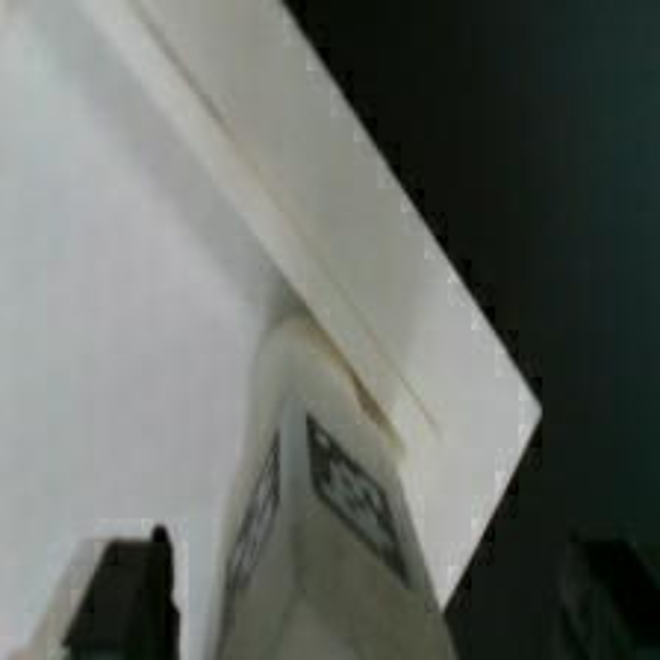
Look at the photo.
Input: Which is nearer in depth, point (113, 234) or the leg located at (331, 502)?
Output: the leg located at (331, 502)
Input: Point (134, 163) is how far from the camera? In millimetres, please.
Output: 127 millimetres
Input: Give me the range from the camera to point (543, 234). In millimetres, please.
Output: 148 millimetres
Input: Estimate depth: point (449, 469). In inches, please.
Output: 4.9 inches
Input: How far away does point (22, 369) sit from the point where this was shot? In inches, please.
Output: 5.2 inches
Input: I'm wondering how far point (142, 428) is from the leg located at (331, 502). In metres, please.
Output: 0.084 metres
